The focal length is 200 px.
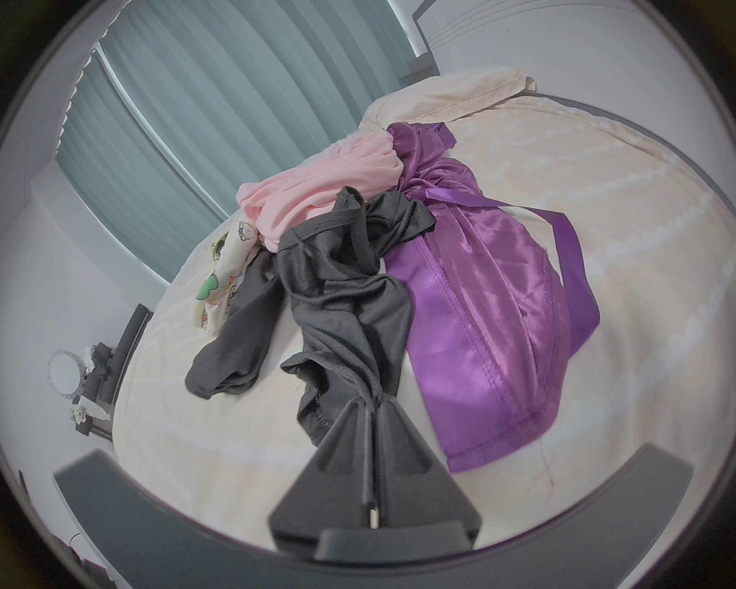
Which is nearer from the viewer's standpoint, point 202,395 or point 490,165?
point 202,395

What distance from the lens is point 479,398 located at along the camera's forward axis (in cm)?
8.0

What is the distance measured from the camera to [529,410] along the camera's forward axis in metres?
0.065

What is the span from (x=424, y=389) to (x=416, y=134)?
1.007 ft

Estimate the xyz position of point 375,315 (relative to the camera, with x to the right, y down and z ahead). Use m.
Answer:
(0.005, 0.013, 0.129)

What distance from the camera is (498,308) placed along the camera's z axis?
96 millimetres

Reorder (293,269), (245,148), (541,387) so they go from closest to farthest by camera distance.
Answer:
1. (541,387)
2. (293,269)
3. (245,148)

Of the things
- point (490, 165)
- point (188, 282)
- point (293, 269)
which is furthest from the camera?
point (188, 282)

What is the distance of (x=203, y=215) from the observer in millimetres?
1385

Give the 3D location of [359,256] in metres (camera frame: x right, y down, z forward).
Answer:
(-0.005, -0.028, 0.145)

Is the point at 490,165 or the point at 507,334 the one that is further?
the point at 490,165

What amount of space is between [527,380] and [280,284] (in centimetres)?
20.6

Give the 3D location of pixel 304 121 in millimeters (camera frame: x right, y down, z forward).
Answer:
(-401, -1110, 986)

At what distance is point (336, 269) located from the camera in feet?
0.454

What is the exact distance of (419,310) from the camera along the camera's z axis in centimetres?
12.4

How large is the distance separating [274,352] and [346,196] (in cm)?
14.7

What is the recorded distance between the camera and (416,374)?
4.05 inches

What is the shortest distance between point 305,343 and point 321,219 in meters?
0.087

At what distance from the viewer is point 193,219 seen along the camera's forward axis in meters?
1.397

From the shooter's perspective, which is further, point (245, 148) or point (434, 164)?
point (245, 148)

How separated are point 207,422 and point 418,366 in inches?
8.97

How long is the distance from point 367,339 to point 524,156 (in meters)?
0.285

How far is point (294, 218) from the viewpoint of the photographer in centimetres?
17.2
